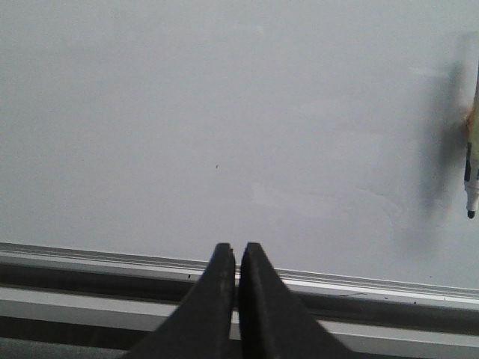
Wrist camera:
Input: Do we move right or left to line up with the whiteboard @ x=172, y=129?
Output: left
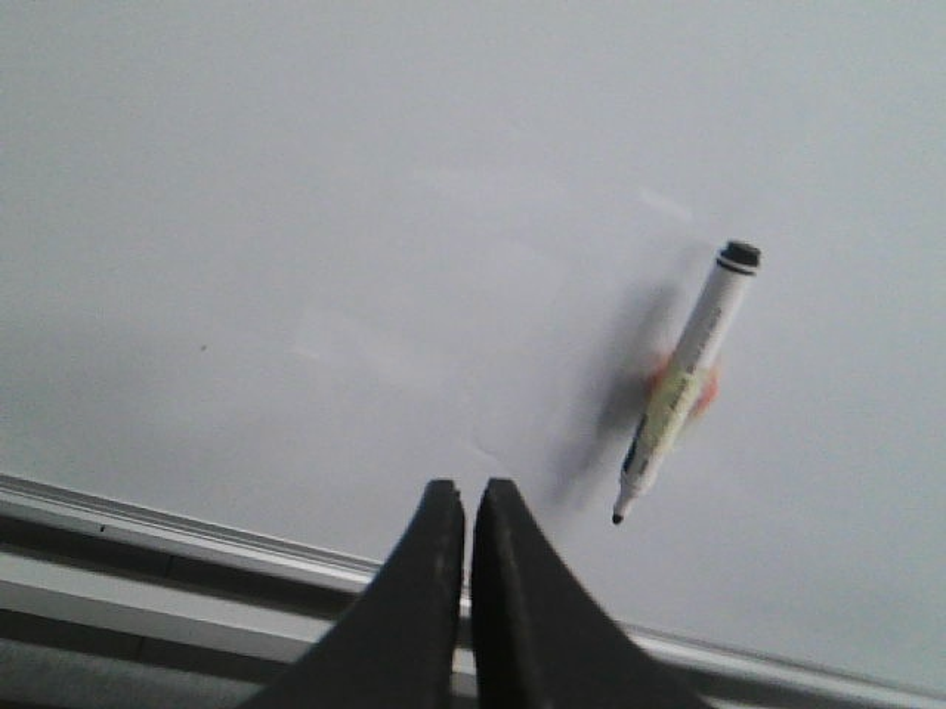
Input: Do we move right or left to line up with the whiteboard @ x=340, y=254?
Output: left
